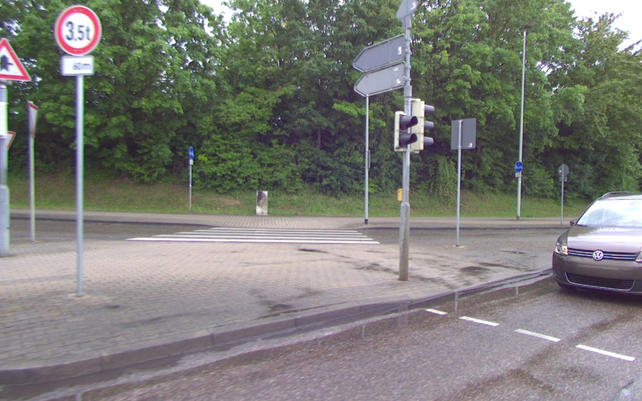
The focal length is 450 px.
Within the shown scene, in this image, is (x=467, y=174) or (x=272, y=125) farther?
(x=467, y=174)

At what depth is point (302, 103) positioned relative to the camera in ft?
83.2

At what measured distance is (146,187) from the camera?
2460 centimetres

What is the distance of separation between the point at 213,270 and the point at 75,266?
7.70 feet

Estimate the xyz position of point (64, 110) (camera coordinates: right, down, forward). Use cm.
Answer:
(-1148, -392, 2066)

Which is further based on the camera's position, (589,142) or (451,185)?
(589,142)

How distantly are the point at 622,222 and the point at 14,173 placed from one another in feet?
91.8

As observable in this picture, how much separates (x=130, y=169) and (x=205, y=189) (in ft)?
13.1

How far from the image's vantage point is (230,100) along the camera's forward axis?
24630 mm

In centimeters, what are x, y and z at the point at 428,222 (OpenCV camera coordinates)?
(485, 96, 1993)

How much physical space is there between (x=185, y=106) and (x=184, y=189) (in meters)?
4.32

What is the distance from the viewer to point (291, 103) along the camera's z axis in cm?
2545

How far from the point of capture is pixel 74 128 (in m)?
22.4

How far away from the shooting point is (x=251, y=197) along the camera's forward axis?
24633 millimetres

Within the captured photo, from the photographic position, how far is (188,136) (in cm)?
2444

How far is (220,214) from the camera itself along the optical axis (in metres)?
20.7

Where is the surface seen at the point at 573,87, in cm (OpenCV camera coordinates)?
(1473, -637, 2526)

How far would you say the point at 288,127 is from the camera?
2544 cm

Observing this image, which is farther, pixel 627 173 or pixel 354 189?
pixel 627 173

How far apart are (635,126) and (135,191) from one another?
3462 cm

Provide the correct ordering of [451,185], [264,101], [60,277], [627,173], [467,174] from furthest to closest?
[627,173], [467,174], [451,185], [264,101], [60,277]

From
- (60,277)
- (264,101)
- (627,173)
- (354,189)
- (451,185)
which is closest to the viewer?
(60,277)

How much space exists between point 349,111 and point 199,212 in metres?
9.00
